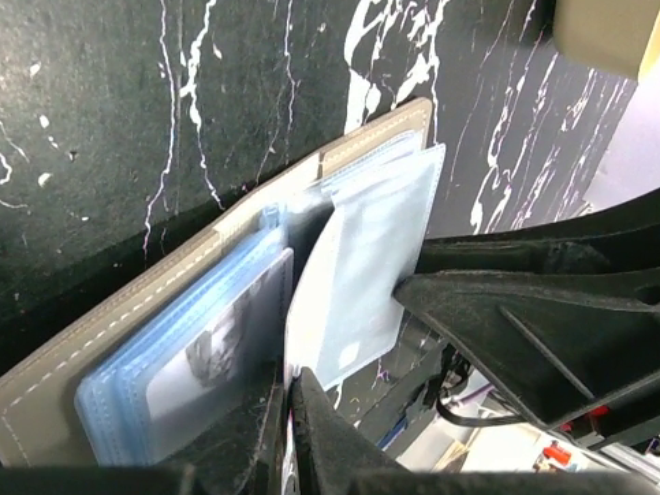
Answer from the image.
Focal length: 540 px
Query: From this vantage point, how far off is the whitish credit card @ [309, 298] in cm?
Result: About 15.2cm.
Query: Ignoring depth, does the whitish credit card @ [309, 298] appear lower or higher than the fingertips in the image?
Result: Higher.
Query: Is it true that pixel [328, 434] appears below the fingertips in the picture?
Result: Yes.
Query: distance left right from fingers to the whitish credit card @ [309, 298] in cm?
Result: Right: 0.6cm.
